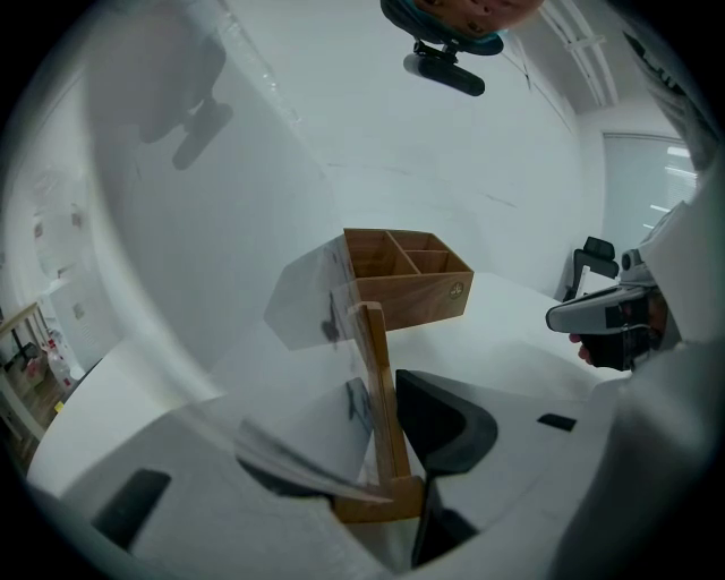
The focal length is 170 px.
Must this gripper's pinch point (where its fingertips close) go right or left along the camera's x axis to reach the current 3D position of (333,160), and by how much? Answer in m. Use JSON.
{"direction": "left", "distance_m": 0.096}

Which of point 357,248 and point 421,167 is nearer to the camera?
point 357,248

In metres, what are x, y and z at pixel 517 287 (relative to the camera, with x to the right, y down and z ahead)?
(0.473, -0.007, 0.422)

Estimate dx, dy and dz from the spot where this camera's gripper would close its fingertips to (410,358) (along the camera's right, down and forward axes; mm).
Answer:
(43, 22, 65)

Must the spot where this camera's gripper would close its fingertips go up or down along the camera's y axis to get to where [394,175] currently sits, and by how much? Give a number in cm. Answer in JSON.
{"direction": "up", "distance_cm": 42.8}

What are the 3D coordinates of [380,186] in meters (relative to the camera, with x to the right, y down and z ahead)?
(0.054, -0.330, 0.495)

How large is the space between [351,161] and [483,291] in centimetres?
52.0

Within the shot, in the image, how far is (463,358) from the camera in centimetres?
17.3

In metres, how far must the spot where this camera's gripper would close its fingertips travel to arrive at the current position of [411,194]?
0.586

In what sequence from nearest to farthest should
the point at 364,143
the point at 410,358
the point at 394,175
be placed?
the point at 410,358 < the point at 364,143 < the point at 394,175

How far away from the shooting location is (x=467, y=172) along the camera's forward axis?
543mm

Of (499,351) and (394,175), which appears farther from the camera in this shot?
(394,175)

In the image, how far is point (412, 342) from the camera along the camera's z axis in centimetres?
19.8

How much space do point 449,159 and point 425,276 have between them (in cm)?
61.8

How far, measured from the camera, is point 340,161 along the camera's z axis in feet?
1.441

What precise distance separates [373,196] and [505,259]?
798 millimetres

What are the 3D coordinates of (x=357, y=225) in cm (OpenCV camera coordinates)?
(-1.8, -20.2, 52.3)

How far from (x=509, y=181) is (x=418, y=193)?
22.21 inches

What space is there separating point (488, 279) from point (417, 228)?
0.297m

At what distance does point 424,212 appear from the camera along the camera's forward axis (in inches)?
22.14

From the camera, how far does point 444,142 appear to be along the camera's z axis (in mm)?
480

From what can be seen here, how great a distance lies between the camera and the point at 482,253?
69.7 centimetres

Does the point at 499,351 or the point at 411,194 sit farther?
the point at 411,194

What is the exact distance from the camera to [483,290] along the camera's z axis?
380mm

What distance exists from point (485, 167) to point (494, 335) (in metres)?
0.765

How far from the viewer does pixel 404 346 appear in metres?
0.192

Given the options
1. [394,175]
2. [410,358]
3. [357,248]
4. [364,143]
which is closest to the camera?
[410,358]
